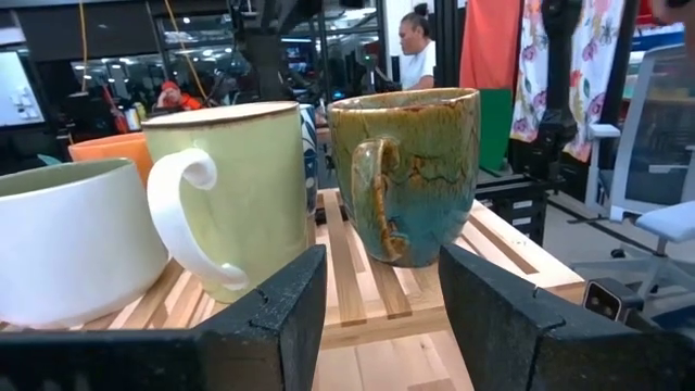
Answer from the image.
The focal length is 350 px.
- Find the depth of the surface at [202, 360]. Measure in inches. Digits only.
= 1.4
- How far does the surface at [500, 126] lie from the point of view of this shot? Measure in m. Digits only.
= 3.055
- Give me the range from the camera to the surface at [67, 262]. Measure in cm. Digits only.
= 20.9
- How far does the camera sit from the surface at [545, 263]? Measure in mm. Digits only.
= 249
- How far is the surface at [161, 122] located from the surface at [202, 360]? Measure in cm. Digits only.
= 20.1
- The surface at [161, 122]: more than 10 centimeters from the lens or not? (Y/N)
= Y
